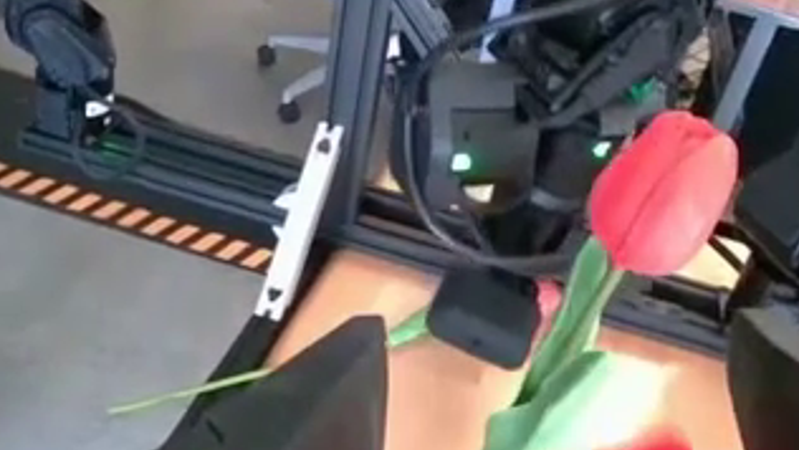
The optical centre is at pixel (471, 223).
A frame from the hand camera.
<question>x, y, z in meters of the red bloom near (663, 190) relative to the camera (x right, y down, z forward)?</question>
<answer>0.054, -0.006, 0.224</answer>
